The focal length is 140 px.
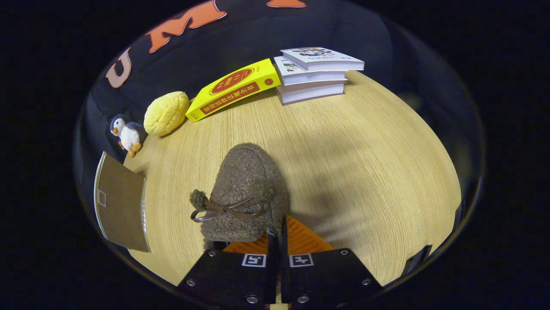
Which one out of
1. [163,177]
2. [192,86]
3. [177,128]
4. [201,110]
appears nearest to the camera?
[163,177]

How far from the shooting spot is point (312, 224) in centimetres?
16.1

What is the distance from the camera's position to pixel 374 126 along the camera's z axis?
215 mm

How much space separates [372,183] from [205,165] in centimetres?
28.2

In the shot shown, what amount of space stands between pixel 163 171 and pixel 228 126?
0.210 meters

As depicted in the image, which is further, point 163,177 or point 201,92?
point 201,92

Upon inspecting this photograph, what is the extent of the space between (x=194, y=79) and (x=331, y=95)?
0.526 m

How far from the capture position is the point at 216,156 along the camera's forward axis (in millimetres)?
245

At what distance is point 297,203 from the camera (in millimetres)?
180

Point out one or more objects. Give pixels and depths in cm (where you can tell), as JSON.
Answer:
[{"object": "yellow book", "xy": [234, 88], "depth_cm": 26.7}, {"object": "small penguin plush", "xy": [127, 134]}, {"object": "pale wood-grain table", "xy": [352, 172], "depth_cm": 18.5}, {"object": "round yellow plush", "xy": [166, 113], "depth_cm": 27.1}]

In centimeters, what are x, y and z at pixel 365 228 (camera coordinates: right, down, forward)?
(11.5, 10.3, 14.1)

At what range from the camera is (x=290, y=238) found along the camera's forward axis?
0.098 m

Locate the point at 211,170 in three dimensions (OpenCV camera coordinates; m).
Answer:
(-0.121, 0.020, 0.230)

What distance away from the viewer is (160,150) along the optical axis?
30.4 cm

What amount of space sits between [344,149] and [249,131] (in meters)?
0.172

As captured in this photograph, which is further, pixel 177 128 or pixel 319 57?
pixel 177 128

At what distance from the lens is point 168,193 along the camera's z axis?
222 millimetres

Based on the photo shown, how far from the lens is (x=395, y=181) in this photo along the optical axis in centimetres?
16.1
